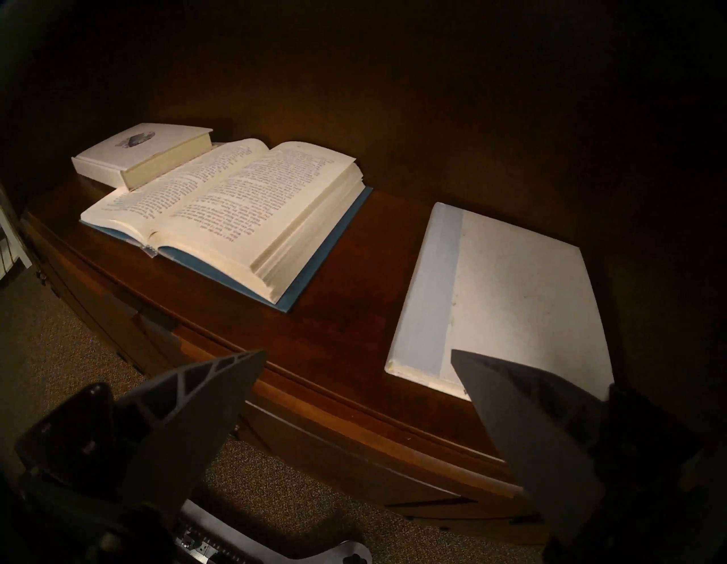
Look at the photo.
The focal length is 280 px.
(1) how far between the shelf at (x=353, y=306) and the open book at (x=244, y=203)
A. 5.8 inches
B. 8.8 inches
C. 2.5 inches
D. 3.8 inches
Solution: A
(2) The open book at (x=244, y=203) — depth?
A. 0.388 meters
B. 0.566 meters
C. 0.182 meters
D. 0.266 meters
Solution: D
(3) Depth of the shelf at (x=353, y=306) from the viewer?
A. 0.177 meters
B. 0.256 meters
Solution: B
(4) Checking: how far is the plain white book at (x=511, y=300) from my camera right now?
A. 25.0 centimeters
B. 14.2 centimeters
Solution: A
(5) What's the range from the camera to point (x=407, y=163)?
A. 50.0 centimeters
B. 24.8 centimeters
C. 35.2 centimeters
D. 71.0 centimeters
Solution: C
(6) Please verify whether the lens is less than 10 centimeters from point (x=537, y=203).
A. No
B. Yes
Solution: A
